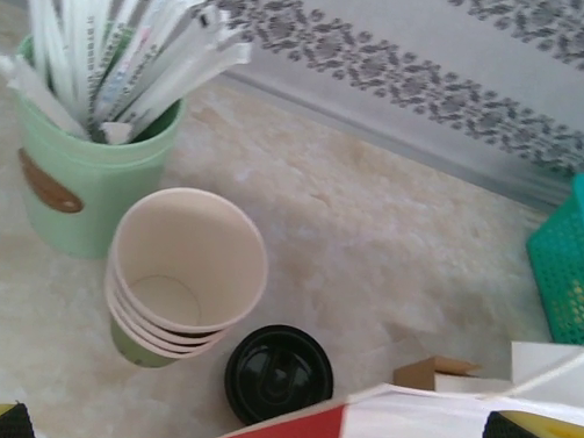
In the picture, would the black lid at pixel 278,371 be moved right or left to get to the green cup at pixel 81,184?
left
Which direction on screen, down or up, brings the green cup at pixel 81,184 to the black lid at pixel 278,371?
down
